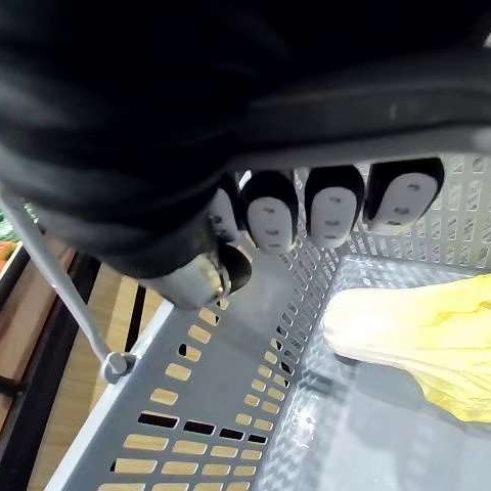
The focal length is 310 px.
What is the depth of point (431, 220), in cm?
27.3
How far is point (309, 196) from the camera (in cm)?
9.0
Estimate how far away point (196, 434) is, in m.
0.198
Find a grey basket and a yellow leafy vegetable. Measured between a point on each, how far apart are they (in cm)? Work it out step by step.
Grey basket: at (235, 399), depth ≈ 23.0 cm
Yellow leafy vegetable: at (472, 321), depth ≈ 24.8 cm
Offset across the image ≈ 19.5 cm
Depth offset = 24.8 - 23.0 = 1.8 cm
Total distance = sqrt(offset across the image^2 + depth offset^2) = sqrt(19.5^2 + 1.8^2) = 19.6 cm
